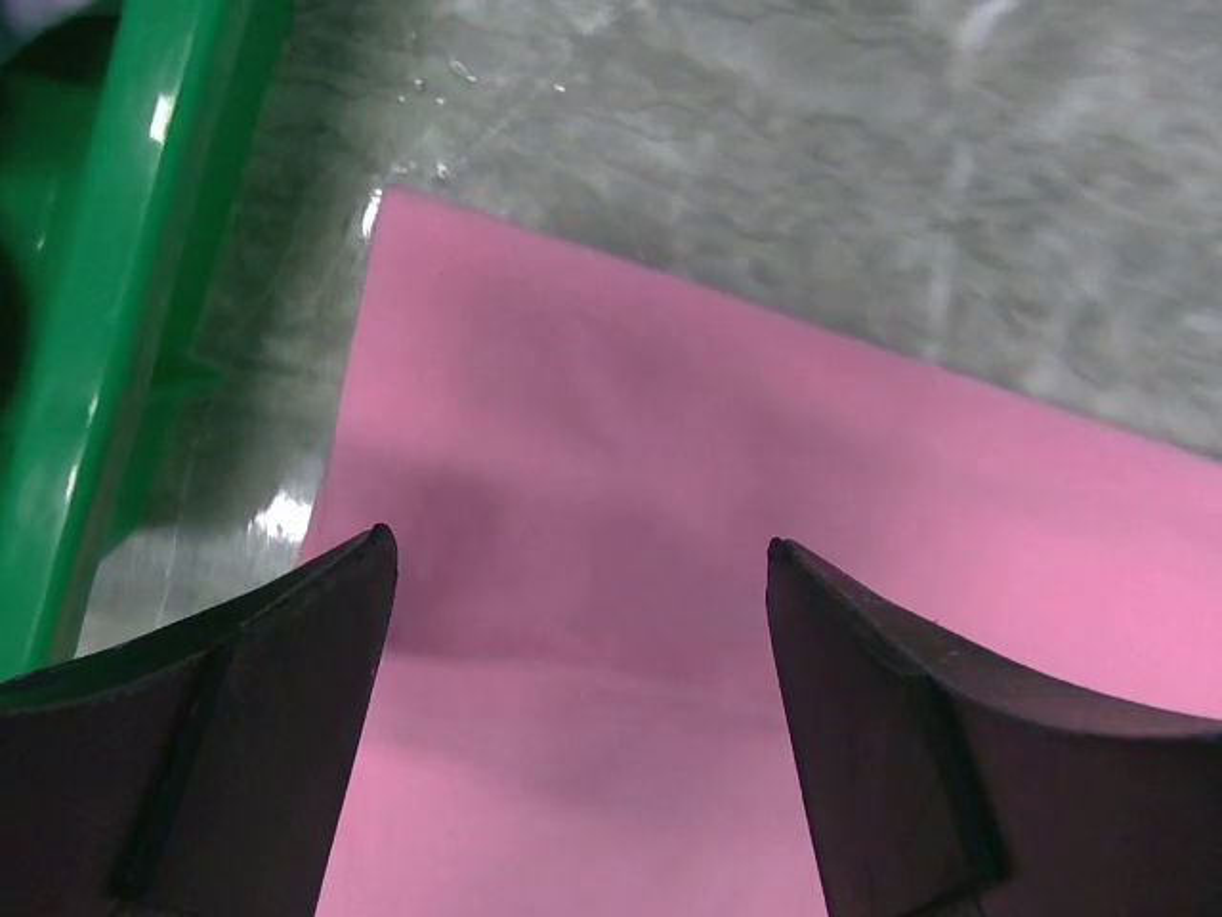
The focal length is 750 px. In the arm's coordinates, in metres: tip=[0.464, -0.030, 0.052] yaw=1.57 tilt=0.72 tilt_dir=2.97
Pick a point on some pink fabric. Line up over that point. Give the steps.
Pink fabric: pixel (583, 434)
Going straight down, the gripper lands at: (563, 510)
Gap right in the image: about 0.005 m
Gap up in the image: about 0.019 m
Image right, in the arm's axes = (cos(yaw), sin(yaw)) = (cos(1.57), sin(1.57)) = (0.001, 1.000)
Image up, in the arm's axes = (-sin(yaw), cos(yaw)) = (-1.000, 0.001)
Move = gap right * image right + gap up * image up = 0.005 * (0.001, 1.000) + 0.019 * (-1.000, 0.001) = (-0.019, 0.005) m
Goal = tip + move = (0.464, -0.030) + (-0.019, 0.005) = (0.445, -0.025) m
Distance to move = sqrt((-0.019)^2 + 0.005^2) = 0.01965 m
Lined up to begin with (within 0.02 m)? 0.01965 < 0.02, so yes
